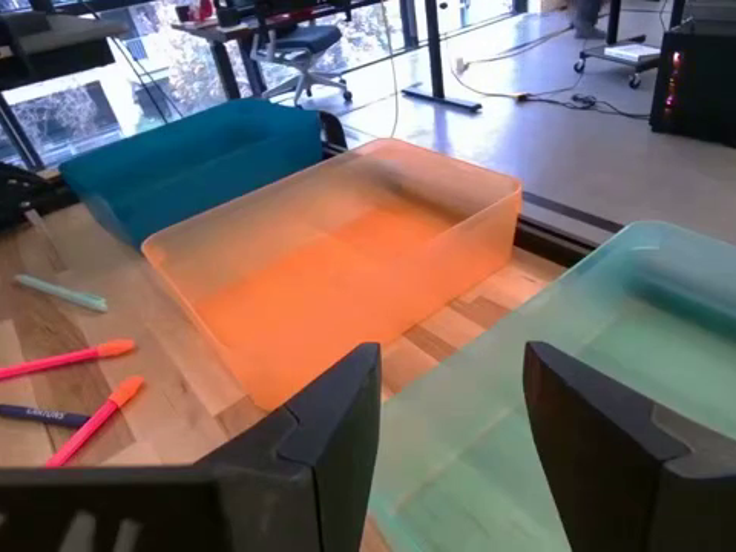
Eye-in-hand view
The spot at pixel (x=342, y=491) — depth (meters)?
0.072m.
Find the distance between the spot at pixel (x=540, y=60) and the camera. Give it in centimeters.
392.5cm.
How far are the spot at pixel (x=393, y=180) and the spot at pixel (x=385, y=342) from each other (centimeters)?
22.1cm.
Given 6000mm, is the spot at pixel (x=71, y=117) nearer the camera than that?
Yes.
